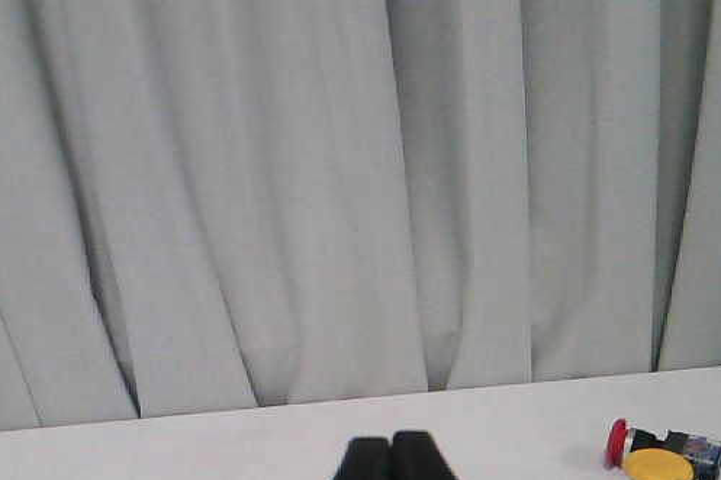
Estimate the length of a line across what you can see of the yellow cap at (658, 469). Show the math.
Actual span ~ 3.7 cm
Opposite edges: (624, 469), (692, 469)
Span in pixels = 692 - 624 = 68 px
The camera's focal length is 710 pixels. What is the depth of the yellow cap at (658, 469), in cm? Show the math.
Depth = focal length * actual span / span in pixels = 710 * 3.7 / 68 = 38.6 cm
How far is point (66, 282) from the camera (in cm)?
61.3
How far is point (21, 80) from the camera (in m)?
0.55
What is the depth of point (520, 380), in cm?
69.8
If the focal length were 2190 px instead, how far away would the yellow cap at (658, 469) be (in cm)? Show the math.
Depth = focal length * actual span / span in pixels = 2190 * 3.7 / 68 = 119.2 cm
